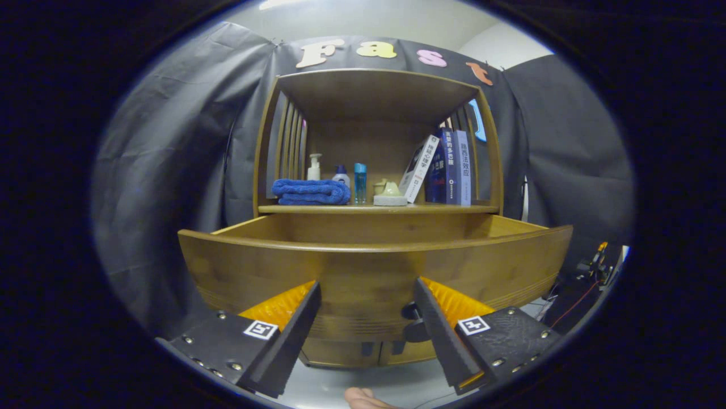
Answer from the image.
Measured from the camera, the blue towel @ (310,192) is 386 millimeters away.
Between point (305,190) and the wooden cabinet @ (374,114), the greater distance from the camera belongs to the wooden cabinet @ (374,114).
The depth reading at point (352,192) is 670 millimeters.
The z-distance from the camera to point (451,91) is 378 millimeters.
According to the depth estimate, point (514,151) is 760 millimeters from the camera.
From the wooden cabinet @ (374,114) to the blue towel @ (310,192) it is 447 millimeters.
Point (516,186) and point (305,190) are 1081 millimeters apart.
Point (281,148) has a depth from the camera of 423 millimeters.
